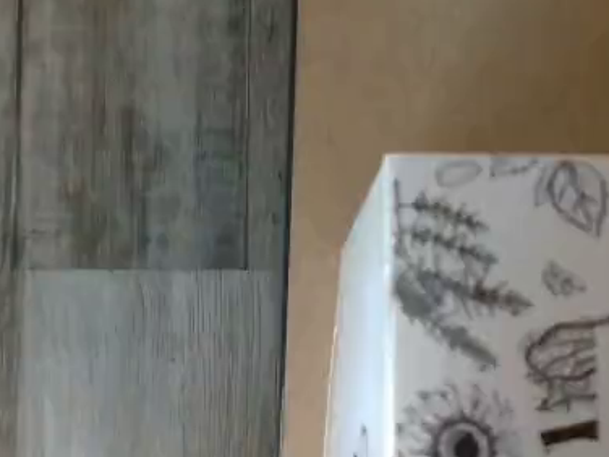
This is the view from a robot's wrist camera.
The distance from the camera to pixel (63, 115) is 37.8 cm.
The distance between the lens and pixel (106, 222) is 37.4 cm.
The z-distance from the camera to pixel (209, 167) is 37.7 cm.
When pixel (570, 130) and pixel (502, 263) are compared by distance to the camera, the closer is pixel (502, 263).
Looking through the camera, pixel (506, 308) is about 11.5 cm away.
